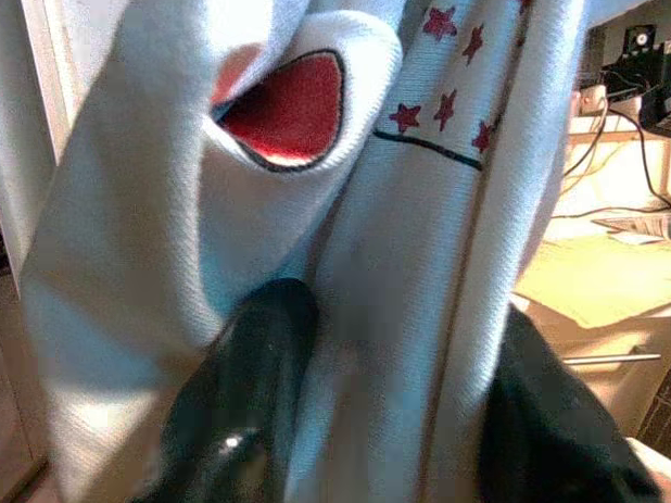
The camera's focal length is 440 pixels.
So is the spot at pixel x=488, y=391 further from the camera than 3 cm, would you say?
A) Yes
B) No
A

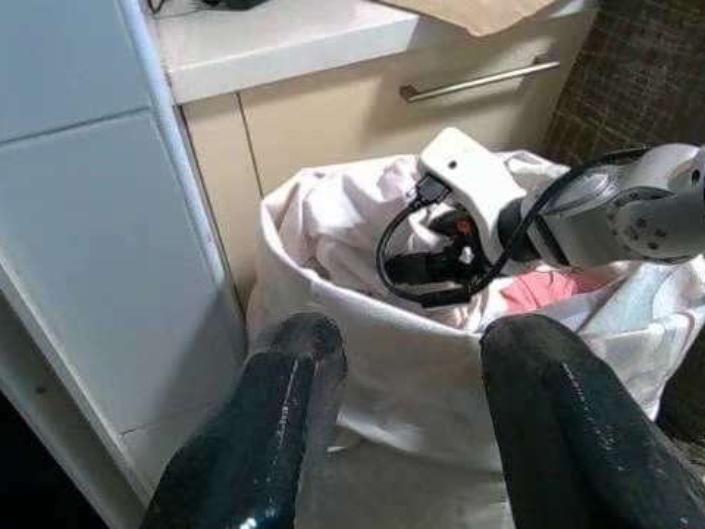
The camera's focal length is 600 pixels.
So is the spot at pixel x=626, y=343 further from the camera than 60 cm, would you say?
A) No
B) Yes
A

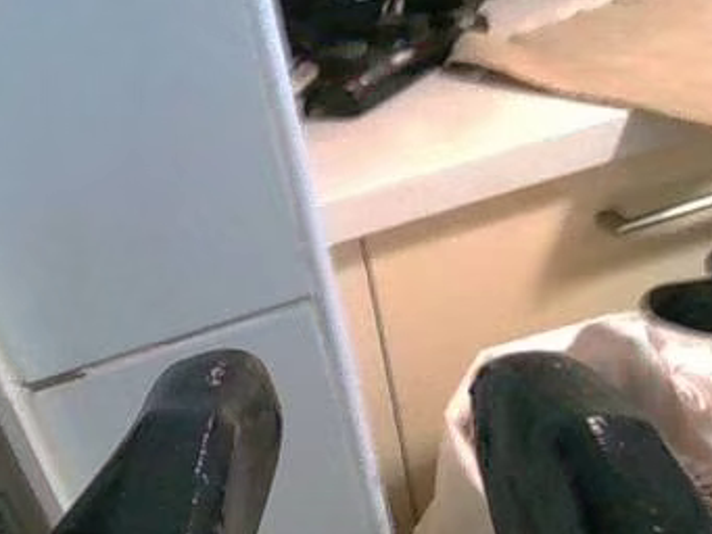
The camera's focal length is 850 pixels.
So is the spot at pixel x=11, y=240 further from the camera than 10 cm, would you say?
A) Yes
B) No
A

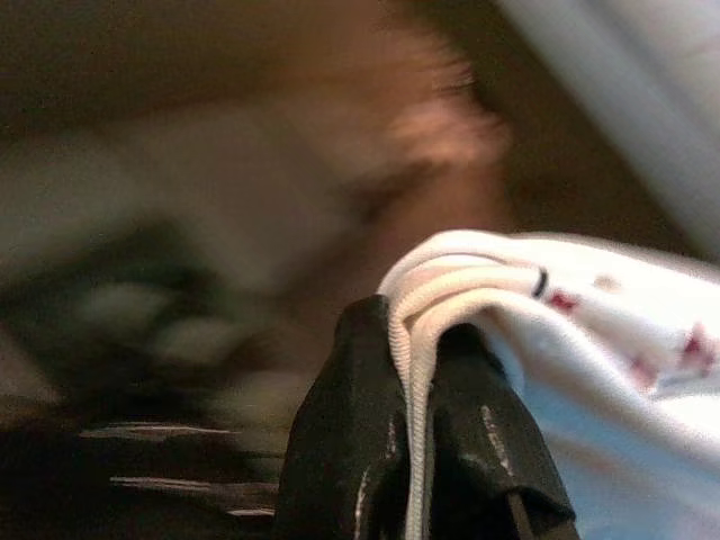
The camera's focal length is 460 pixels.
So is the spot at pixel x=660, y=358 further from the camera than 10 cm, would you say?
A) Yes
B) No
B

